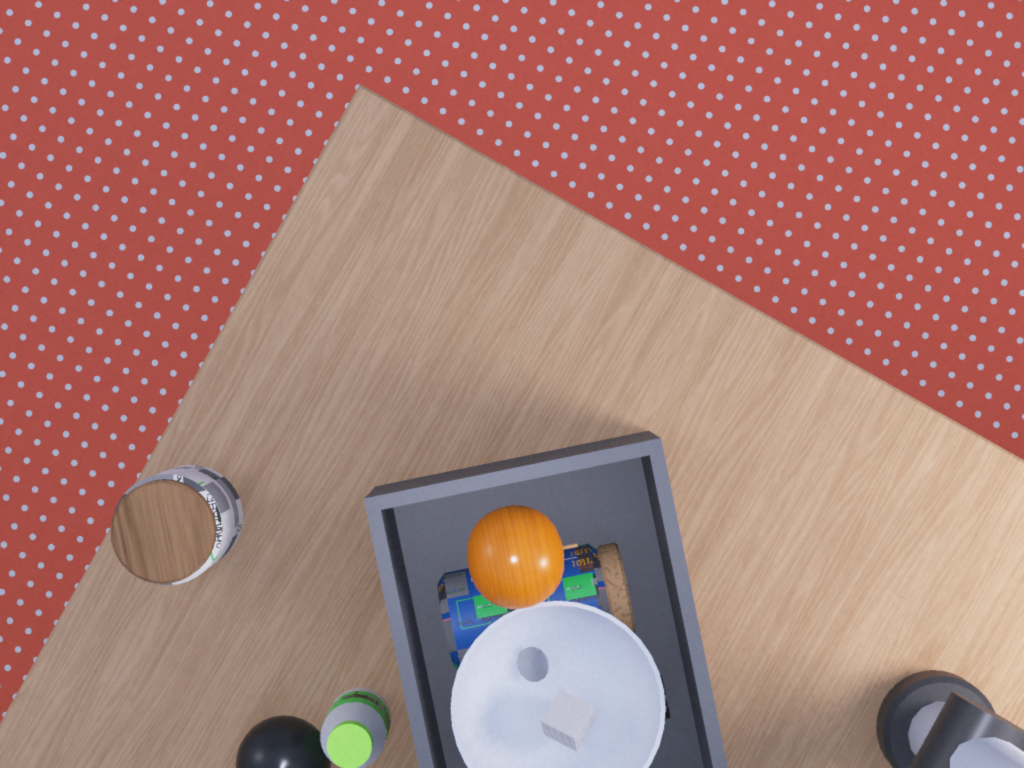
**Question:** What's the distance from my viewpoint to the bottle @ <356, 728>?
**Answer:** 4.5 ft

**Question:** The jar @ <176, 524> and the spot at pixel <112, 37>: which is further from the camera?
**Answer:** the spot at pixel <112, 37>

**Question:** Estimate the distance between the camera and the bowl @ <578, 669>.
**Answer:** 4.7 ft

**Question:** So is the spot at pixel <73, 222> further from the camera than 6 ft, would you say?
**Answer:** yep

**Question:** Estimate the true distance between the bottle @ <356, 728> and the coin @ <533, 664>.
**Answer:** 0.4 ft

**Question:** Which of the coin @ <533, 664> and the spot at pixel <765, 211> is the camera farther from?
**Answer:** the spot at pixel <765, 211>

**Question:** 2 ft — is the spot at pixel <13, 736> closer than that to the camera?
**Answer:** nope

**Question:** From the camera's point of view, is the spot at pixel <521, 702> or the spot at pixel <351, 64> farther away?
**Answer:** the spot at pixel <351, 64>

